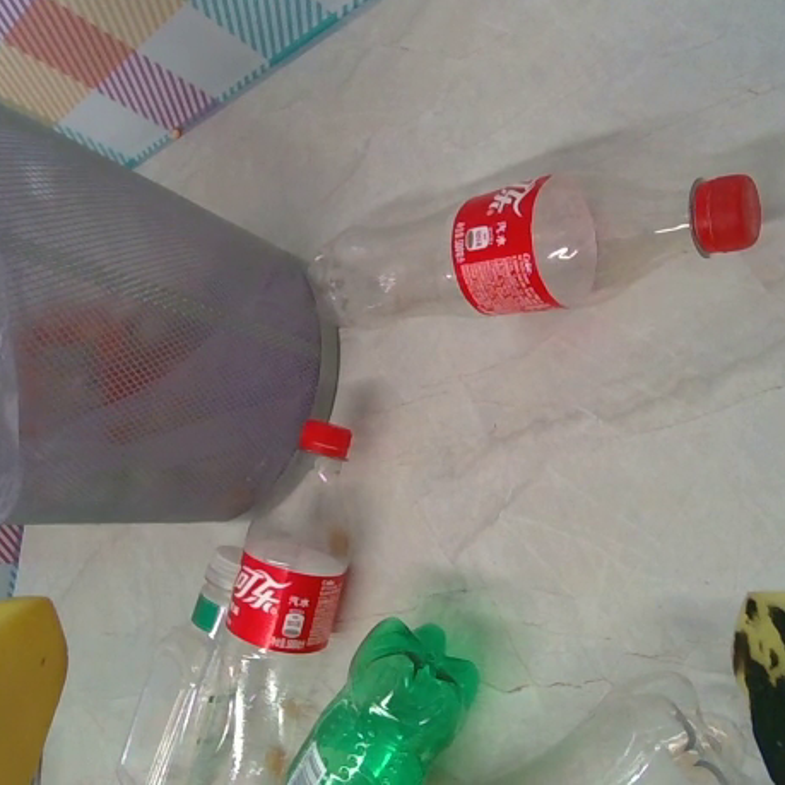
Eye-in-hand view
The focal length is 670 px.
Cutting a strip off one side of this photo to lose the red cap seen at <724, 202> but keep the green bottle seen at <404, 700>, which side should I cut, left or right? Right.
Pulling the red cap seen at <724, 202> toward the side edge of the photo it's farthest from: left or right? Left.
